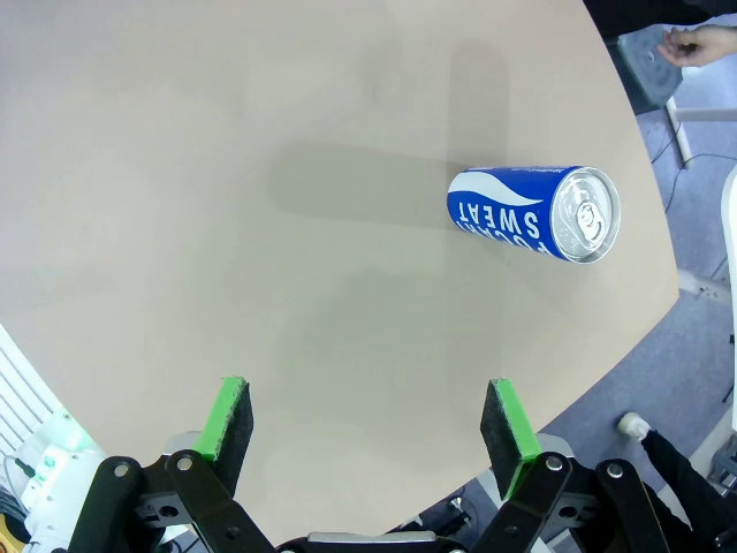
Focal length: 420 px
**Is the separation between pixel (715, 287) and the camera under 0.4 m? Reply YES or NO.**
NO

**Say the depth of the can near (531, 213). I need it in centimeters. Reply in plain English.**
The can near (531, 213) has a depth from the camera of 21 cm.

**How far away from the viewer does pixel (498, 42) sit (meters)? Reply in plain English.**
Pixel (498, 42) lies at roughly 0.29 m from the camera.

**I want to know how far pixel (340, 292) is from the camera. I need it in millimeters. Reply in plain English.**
Pixel (340, 292) sits 311 mm from the camera.

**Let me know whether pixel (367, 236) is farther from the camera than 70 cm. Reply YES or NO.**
NO

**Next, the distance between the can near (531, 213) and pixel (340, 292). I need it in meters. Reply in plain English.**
Between the can near (531, 213) and pixel (340, 292), the distance is 0.16 m.

